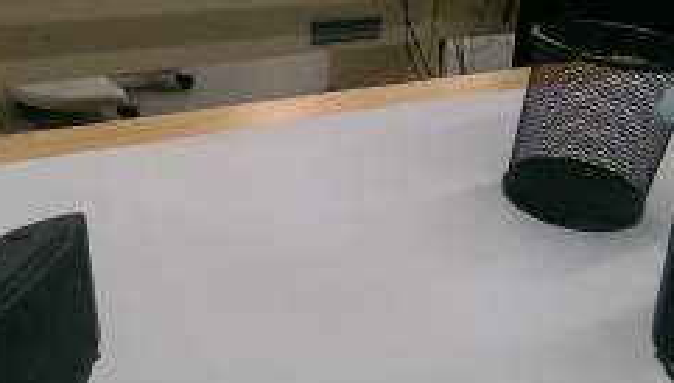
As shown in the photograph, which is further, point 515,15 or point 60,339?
point 515,15

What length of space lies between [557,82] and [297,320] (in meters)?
0.188

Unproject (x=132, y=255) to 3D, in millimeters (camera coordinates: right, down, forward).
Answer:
(-103, 32, 301)

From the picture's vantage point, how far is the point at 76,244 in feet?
0.277

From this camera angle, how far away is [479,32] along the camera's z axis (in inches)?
70.81

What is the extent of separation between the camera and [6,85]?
51.51 inches

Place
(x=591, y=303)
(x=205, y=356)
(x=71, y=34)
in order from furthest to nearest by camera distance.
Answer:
1. (x=71, y=34)
2. (x=591, y=303)
3. (x=205, y=356)

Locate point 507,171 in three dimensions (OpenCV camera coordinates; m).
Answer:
(0.105, -0.012, 0.381)

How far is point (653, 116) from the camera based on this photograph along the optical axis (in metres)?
0.319

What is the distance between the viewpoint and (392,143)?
0.438m

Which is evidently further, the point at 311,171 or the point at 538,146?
the point at 311,171

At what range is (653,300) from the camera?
0.295 metres

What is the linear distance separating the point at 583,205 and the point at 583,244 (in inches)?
0.92

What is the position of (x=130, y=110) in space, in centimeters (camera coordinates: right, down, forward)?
(-65.9, -25.7, 190.2)

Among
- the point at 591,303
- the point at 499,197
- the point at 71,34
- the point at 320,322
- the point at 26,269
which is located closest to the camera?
the point at 26,269

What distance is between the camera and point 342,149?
0.424 m

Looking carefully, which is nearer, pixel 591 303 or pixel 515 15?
pixel 591 303

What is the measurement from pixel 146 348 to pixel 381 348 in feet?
0.321

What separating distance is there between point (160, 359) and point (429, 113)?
31.9cm

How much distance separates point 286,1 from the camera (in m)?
1.517

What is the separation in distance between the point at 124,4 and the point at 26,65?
10.03 inches

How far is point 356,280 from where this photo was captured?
0.965 feet

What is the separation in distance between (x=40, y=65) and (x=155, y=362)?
1282 millimetres
